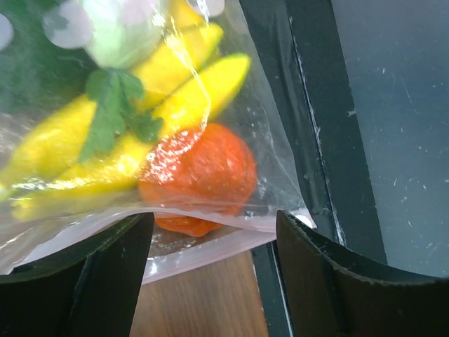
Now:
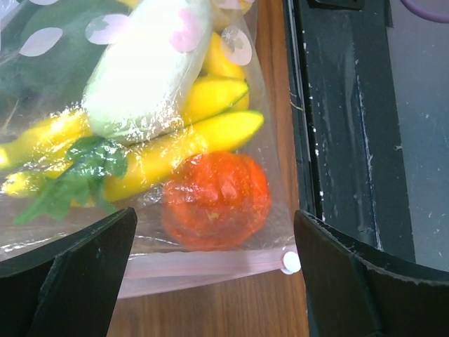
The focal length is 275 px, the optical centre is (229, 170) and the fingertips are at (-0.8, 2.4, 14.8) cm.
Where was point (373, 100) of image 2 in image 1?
[316, 62]
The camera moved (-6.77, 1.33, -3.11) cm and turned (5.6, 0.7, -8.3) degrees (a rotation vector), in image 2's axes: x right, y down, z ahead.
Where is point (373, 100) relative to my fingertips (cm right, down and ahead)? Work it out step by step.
Match in image 1: (316, 62)
Lens distortion: small
Corrected for the turn = (316, 62) rotated by (-5.6, -0.7, 8.3) degrees = (322, 105)
Disparity in x = 322 - 373 = -51 px
Pixels from centre = 322 - 229 = 93 px
Depth = (focal length * move right - pixels from centre * move ahead) / disparity = (275 * (-6.77) - 93 * (-3.11)) / (-51) = (-1861.75 - (-289.23)) / (-51) = -1572.52 / (-51) = 30.8 cm
Right of the camera ~ 16.4 cm
Down from the camera ~ -8.0 cm
Offset = (right, down, depth) - fingertips = (16.4, -8.0, 30.8) - (-0.8, 2.4, 14.8) = (17.2, -10.4, 16.0) cm
Would the fingertips close on that exact spot? no
